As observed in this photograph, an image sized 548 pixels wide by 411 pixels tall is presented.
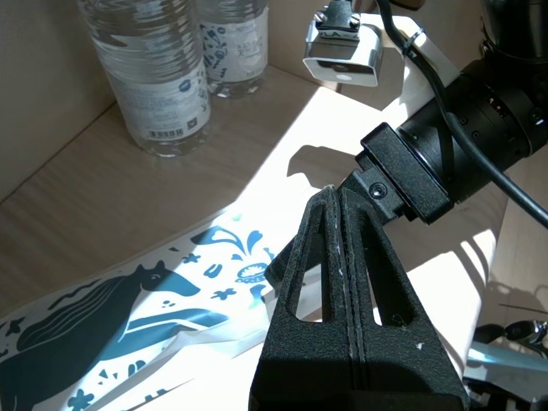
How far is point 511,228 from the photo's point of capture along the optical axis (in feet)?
3.92

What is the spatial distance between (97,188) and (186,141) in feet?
0.25

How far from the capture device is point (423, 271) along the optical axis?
0.29 m

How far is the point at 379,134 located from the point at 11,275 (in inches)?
9.85

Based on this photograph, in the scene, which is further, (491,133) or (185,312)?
(185,312)

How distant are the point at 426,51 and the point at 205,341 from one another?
21.4cm

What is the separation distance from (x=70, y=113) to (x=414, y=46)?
26.2 cm

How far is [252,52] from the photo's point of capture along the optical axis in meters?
0.34

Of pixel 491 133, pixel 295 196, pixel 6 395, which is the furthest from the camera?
pixel 295 196

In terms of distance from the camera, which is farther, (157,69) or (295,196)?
(295,196)

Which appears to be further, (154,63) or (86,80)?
(86,80)

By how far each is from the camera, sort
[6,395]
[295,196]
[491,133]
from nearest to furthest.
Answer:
[491,133] < [6,395] < [295,196]

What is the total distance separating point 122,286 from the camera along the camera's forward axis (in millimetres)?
271

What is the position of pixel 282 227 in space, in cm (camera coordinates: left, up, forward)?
(-0.7, -1.7, 30.1)

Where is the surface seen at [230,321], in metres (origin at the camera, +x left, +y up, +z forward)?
(0.028, -0.076, 0.261)

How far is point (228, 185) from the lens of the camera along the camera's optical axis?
0.32 meters

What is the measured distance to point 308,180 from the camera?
32.4 cm

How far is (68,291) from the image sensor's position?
26.7 centimetres

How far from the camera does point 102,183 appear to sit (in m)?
0.32

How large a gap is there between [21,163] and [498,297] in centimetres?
115.2

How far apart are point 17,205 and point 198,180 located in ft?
0.42

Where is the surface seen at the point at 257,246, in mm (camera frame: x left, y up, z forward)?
(11, -30, 292)

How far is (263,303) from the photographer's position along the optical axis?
26.7 centimetres
